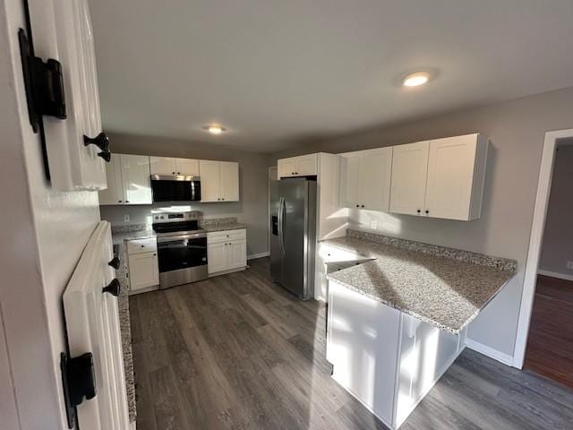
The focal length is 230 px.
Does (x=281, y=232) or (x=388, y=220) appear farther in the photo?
(x=281, y=232)

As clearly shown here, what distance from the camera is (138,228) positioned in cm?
378

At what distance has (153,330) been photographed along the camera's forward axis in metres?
2.61

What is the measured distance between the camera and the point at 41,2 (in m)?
0.30

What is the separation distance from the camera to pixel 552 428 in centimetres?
156

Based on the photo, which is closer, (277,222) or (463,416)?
(463,416)

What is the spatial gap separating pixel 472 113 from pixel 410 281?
179cm

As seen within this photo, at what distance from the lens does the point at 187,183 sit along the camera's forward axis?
3871 millimetres

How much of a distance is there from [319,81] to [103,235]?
1.69m

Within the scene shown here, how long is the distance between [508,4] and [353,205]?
2.22 metres

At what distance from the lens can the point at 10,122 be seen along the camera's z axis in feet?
0.69

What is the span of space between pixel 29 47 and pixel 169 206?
4147 millimetres

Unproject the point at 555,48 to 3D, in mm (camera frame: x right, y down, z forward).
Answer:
(1560, -963, 1346)

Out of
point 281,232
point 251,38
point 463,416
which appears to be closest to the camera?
point 251,38

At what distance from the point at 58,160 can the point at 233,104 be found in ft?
7.13

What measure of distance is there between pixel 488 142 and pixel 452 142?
0.35 metres

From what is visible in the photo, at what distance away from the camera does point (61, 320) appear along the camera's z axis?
305 mm

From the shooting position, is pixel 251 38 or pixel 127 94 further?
pixel 127 94

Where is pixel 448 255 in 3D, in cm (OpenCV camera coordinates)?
(172, 43, 246)

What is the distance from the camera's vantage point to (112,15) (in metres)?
1.13

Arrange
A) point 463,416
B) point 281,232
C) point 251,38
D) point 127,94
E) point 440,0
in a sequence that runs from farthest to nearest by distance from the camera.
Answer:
point 281,232, point 127,94, point 463,416, point 251,38, point 440,0

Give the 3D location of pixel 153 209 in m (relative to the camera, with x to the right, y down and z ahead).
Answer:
(-2.24, -0.10, 3.90)

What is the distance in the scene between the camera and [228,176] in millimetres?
4348
